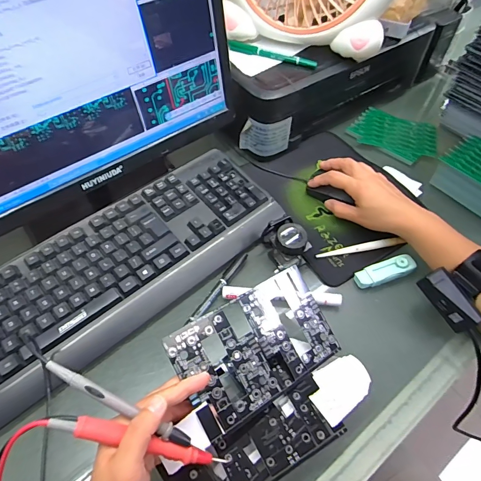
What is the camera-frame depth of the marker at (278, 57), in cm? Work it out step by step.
Edges: (228, 44), (317, 66)
Real size across the view: about 13.8 cm
Apparent size = sqrt((317 - 228)^2 + (66 - 44)^2) = 92 px
Focal length: about 360 px
Depth = focal length * real size / apparent size = 360 * 13.8 / 92 = 54.0 cm
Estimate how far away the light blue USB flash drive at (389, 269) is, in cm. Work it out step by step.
Edges: (355, 282), (415, 260)
Real size across the view: about 8.1 cm
Apparent size = sqrt((415 - 355)^2 + (282 - 260)^2) = 64 px
Depth = focal length * real size / apparent size = 360 * 8.1 / 64 = 45.6 cm
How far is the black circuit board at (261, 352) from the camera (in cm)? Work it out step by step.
Edges: (192, 399), (328, 323)
Real size across the view: about 15.7 cm
Apparent size = sqrt((328 - 192)^2 + (399 - 323)^2) = 156 px
Depth = focal length * real size / apparent size = 360 * 15.7 / 156 = 36.2 cm
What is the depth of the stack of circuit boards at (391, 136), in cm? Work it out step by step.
Edges: (346, 128), (436, 154)
Real size across the view: about 16.0 cm
Apparent size = sqrt((436 - 346)^2 + (154 - 128)^2) = 94 px
Depth = focal length * real size / apparent size = 360 * 16.0 / 94 = 61.3 cm
